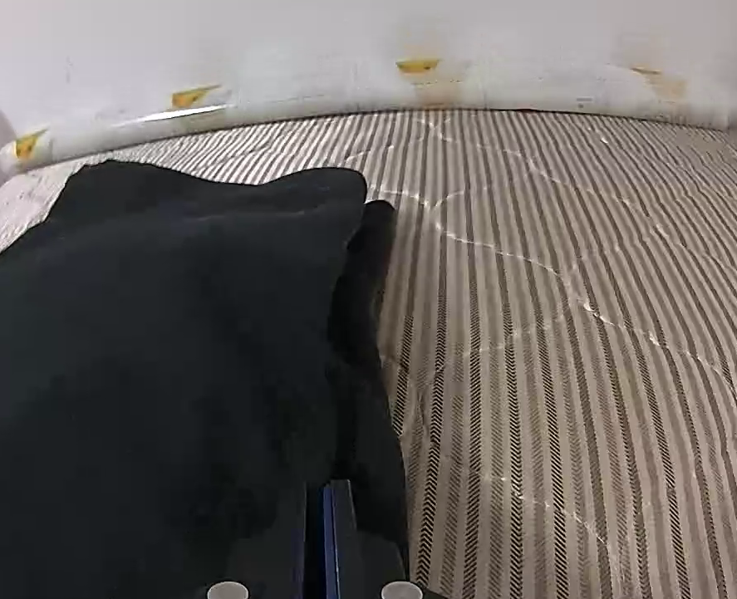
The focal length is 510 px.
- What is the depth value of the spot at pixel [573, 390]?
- 20.4 centimeters
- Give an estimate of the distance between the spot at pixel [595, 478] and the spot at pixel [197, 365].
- 14.6 centimeters
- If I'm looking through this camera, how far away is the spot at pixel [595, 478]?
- 17.0 centimeters
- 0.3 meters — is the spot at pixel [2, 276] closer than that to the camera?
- yes
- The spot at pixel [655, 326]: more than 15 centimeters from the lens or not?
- yes
